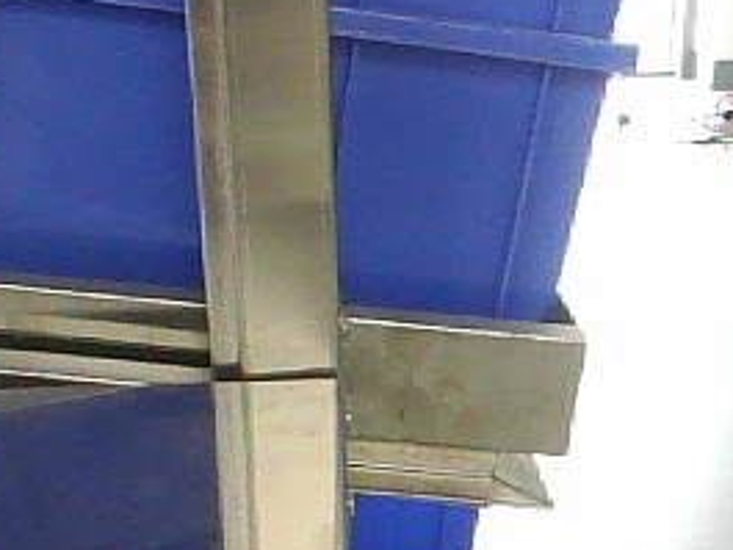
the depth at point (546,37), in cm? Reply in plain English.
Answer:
From the lens, point (546,37) is about 69.6 centimetres away.
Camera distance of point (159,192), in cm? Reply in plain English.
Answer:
Measured from the camera, point (159,192) is 72.0 centimetres away.
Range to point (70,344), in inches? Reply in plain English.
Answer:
The z-distance from the camera to point (70,344) is 27.4 inches.
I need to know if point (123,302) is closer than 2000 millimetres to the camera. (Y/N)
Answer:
Y
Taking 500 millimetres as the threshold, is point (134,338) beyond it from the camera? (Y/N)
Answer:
Y
